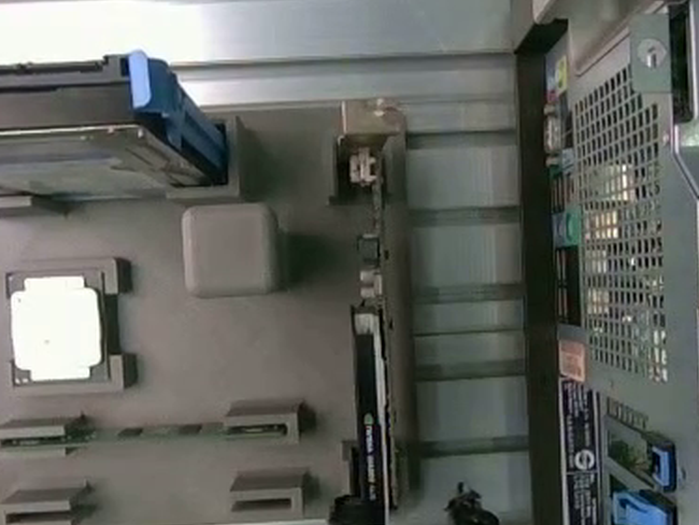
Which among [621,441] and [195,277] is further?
[621,441]

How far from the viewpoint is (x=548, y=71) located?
35.6 centimetres

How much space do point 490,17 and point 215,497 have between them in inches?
11.07

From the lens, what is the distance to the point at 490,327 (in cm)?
37.8

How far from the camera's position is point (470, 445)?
37.7 cm

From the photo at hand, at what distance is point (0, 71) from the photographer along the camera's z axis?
22.6cm

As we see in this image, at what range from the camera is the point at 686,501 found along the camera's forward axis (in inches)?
8.69

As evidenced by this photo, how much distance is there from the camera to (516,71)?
14.26 inches

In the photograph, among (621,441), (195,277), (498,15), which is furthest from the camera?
(498,15)

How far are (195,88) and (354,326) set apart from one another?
6.36 inches

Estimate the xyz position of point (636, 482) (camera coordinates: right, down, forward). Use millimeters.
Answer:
(112, 86, 277)

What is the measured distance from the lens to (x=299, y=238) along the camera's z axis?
0.374 m

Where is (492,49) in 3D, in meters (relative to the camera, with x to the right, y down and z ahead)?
(0.073, -0.109, 0.380)

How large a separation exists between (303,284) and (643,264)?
6.90 inches

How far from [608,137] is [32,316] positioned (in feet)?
0.895

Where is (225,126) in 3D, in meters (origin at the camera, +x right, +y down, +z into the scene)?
(-0.056, -0.061, 0.337)

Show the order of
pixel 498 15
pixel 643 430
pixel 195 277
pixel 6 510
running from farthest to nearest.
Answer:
1. pixel 498 15
2. pixel 6 510
3. pixel 643 430
4. pixel 195 277

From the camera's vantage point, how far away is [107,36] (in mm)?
385

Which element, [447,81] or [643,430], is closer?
[643,430]

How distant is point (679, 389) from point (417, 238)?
0.177 meters

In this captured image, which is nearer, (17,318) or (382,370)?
(382,370)

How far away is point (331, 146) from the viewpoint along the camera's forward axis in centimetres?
33.4

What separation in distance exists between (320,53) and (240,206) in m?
0.173
